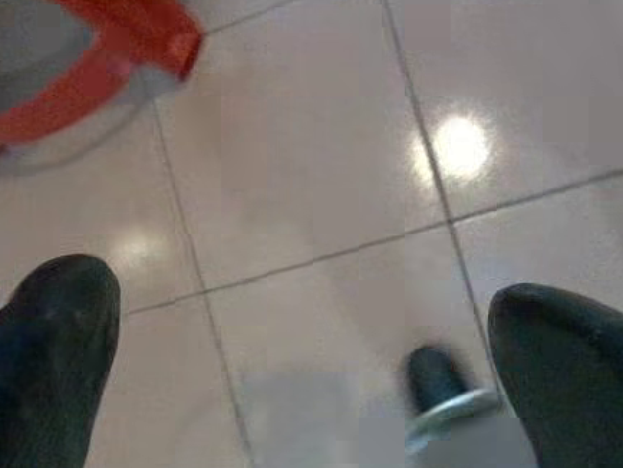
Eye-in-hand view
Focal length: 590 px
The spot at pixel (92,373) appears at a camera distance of 3.2 in.
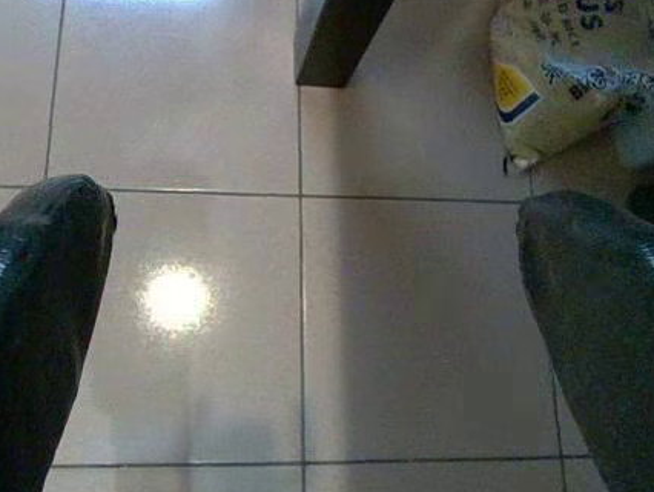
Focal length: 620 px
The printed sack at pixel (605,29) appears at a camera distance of 25.7 in.
